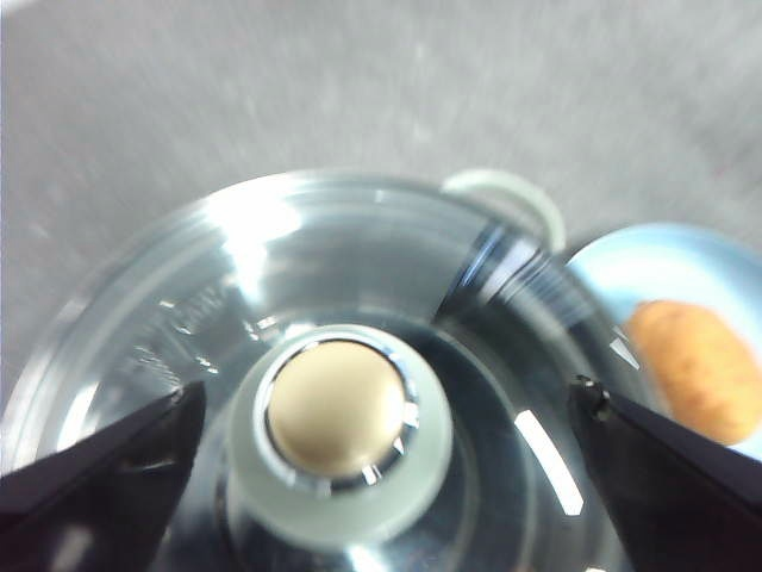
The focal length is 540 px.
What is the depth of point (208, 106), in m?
0.46
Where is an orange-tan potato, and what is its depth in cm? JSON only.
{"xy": [705, 370], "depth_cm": 30.7}
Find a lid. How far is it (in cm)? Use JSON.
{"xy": [385, 344], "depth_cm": 16.7}
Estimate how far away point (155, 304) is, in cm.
23.2
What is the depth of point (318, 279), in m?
0.27
